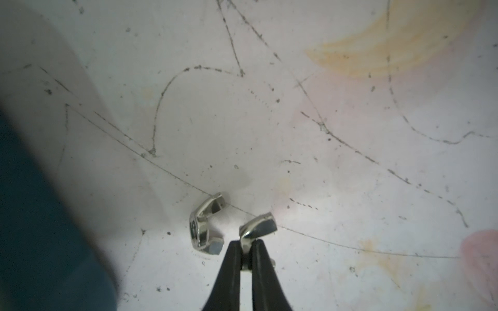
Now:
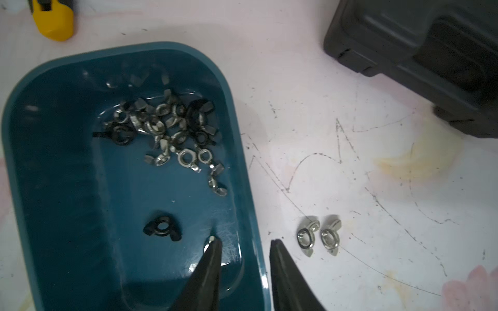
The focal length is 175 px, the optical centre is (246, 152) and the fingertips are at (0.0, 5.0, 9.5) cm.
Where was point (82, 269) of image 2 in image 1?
out of view
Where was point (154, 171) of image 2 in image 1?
out of view
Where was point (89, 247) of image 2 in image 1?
out of view
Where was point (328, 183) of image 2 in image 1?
[227, 120]
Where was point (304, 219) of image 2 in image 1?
[199, 196]
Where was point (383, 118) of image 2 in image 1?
out of view
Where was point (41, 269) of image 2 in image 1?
out of view
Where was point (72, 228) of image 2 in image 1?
out of view
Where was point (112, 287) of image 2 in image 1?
out of view
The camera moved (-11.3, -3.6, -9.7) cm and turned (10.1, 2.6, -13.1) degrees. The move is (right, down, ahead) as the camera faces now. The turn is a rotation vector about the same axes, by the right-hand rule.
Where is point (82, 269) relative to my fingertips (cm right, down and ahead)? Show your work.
In image 1: out of view, so can't triangulate
Estimated depth ≈ 16.0 cm
Right of the camera ≈ -15.0 cm
Down from the camera ≈ 10.1 cm
Offset = (right, down, depth) − fingertips = (-15.0, 10.1, 16.0) − (0.0, 5.0, 9.5) = (-15.0, 5.1, 6.5) cm
Between the fingers? no
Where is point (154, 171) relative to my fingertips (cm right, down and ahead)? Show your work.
In image 1: out of view, so can't triangulate
Estimated depth ≈ 19.0 cm
Right of the camera = (x − centre x) × depth / focal length = (154 − 246) × 19.0 / 175 = -10.0 cm
Down from the camera = (y − centre y) × depth / focal length = (171 − 152) × 19.0 / 175 = 2.1 cm
Offset = (right, down, depth) − fingertips = (-10.0, 2.1, 19.0) − (0.0, 5.0, 9.5) = (-10.0, -2.9, 9.5) cm
Between the fingers? no
